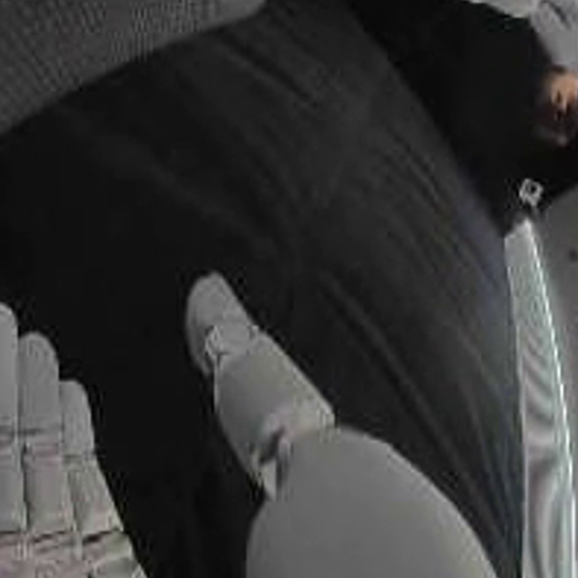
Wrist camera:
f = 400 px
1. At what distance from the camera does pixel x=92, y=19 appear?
32.0 centimeters.
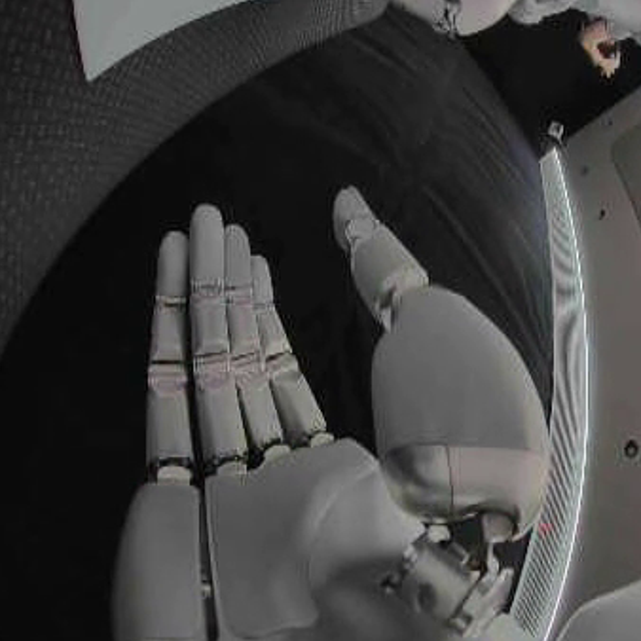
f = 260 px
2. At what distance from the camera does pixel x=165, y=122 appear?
22.0 centimeters.
